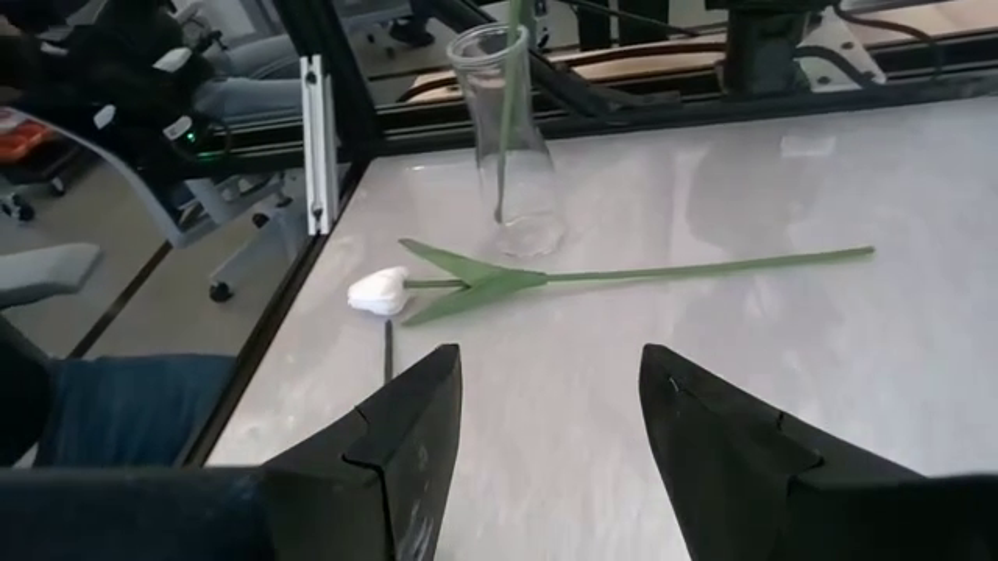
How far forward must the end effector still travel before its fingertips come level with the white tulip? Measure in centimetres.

21.0 cm

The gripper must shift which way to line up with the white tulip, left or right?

left

